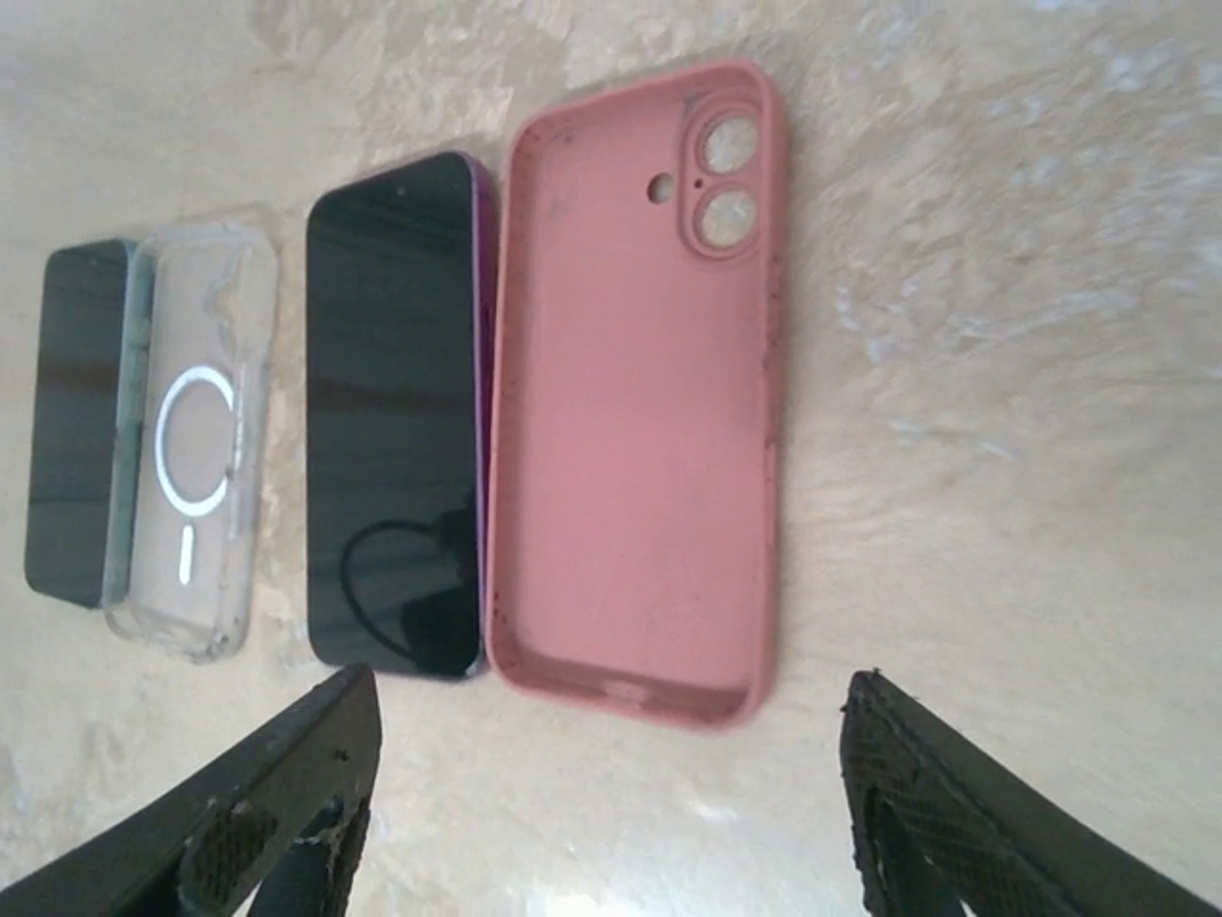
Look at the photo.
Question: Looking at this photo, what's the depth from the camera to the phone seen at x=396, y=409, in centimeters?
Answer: 21.8 centimeters

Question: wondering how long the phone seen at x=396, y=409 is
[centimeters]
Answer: 14.7 centimeters

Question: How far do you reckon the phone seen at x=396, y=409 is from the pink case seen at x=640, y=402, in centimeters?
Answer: 7.6 centimeters

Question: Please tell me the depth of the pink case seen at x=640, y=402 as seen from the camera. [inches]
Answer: 7.3 inches

